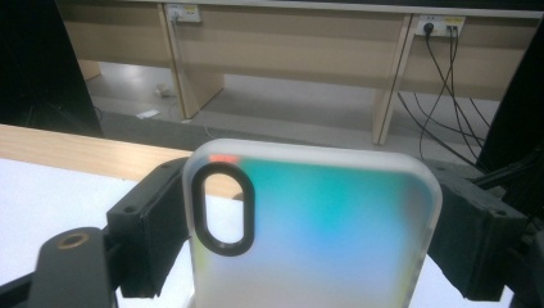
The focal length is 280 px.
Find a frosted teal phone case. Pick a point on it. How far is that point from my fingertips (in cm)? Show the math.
Where the fingertips would meet: at (294, 170), depth ≈ 11.2 cm
Frosted teal phone case: at (343, 204), depth ≈ 7.6 cm
Forward = object depth - fingertip depth = 7.6 - 11.2 = -3.6 cm
Right of the fingertips ≈ 1.1 cm
Down from the fingertips ≈ 0.7 cm
Straight-line distance = √(forward² + right² + down²) = √((-3.6)² + 1.1² + 0.7²) = 3.8 cm
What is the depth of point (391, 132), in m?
1.712
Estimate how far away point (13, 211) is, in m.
0.294
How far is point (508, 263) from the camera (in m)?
0.070
